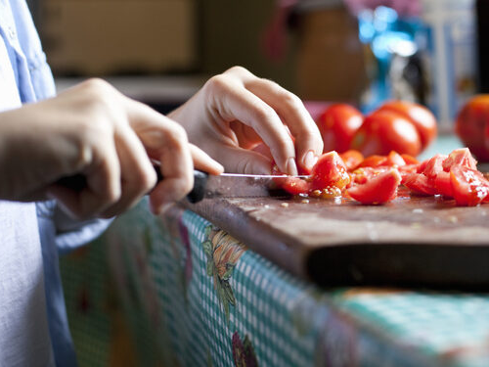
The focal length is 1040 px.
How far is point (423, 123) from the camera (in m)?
1.17
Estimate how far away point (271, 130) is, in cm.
79.8
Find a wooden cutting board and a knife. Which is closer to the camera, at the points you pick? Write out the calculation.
Wooden cutting board: at (444, 238), depth ~ 63.9 cm
Knife: at (211, 184), depth ~ 75.9 cm
Comparison: 63.9 < 75.9
Closer: wooden cutting board
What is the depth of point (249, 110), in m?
0.81
